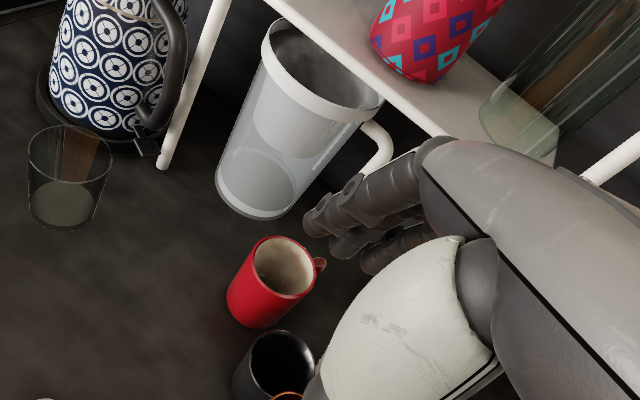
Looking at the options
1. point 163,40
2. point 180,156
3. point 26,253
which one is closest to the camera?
point 26,253

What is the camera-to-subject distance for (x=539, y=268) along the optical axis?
6.5 cm

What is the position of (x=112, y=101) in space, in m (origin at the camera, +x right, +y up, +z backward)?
(-0.245, 0.117, -0.565)

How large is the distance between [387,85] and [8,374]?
424mm

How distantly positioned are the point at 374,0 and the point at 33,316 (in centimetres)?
47.7

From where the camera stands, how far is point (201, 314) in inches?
21.29

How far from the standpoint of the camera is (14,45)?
0.643m

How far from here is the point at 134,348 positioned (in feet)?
1.595

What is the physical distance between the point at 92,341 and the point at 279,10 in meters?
0.365

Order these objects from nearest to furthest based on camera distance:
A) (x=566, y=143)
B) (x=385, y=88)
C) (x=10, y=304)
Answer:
(x=385, y=88), (x=10, y=304), (x=566, y=143)

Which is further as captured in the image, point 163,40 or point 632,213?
point 163,40

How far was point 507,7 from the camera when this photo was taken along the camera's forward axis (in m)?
0.525

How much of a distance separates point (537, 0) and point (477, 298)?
21.03 inches

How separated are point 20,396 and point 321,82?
0.462 metres

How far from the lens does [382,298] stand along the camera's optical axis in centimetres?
8.0

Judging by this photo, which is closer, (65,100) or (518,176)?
(518,176)

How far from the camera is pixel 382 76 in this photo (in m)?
0.431

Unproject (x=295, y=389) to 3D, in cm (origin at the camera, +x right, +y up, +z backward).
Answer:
(-2.5, -19.7, -49.8)

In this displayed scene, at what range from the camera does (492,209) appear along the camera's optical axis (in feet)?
0.262

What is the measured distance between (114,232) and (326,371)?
52.0 cm

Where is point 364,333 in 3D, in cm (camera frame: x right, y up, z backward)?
(0.8, -2.3, -8.1)

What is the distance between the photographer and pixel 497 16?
1.753ft

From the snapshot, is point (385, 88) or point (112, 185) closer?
point (385, 88)
